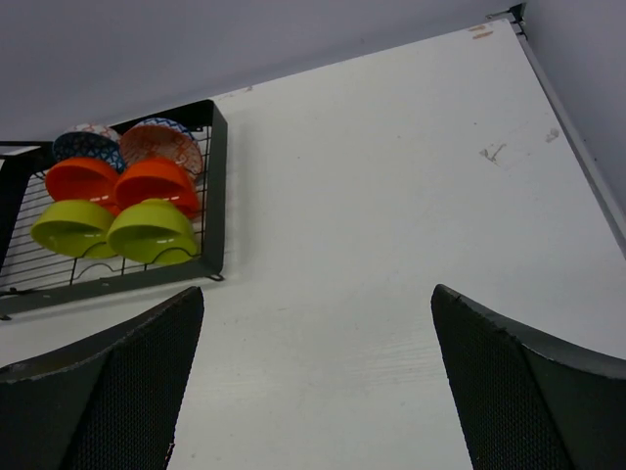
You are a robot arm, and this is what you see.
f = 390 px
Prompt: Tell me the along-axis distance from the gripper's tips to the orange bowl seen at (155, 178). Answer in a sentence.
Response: For the fingertips to be even with the orange bowl seen at (155, 178), the arm must advance 29.8 cm.

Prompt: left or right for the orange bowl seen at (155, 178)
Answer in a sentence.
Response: To reach the orange bowl seen at (155, 178), the hand has to go left.

